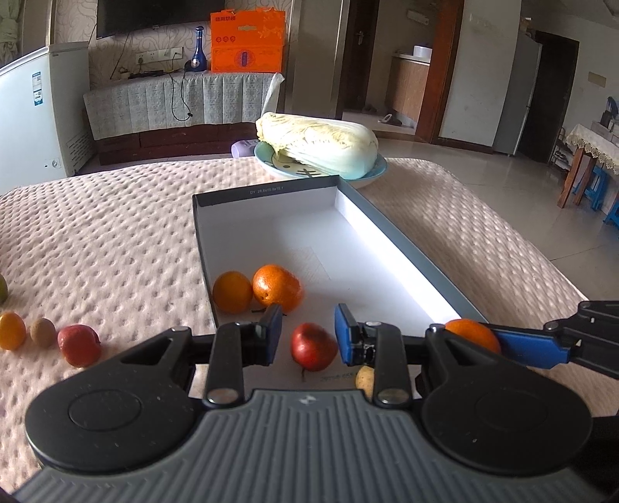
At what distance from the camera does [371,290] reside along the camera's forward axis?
25.2 centimetres

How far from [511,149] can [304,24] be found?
270.1 centimetres

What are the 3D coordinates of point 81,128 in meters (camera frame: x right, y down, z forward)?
(-1.469, -0.741, 1.328)

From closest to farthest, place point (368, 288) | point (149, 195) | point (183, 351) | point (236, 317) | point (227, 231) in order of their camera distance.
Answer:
point (183, 351) → point (236, 317) → point (368, 288) → point (227, 231) → point (149, 195)

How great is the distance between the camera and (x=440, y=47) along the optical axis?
1909 mm

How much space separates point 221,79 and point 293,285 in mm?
1563

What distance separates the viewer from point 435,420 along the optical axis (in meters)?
0.049

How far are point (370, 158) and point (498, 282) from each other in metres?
0.242

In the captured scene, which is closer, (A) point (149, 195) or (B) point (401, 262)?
(B) point (401, 262)

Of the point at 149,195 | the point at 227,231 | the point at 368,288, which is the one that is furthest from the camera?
the point at 149,195

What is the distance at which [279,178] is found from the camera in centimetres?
37.7

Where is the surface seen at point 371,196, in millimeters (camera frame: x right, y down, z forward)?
(88, -65, 399)

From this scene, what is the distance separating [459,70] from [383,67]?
1.238 m

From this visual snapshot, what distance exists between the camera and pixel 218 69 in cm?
137.0

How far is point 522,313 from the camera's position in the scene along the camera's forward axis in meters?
0.238

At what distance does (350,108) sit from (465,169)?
1.623 m

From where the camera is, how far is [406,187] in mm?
438

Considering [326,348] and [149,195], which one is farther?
[149,195]

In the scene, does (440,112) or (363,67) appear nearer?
(440,112)

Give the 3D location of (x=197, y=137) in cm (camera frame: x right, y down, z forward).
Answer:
(-65.9, -62.5, 154.8)

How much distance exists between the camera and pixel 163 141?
1505mm

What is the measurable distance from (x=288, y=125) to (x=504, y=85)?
9.781 ft

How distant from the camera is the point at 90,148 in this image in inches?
58.26
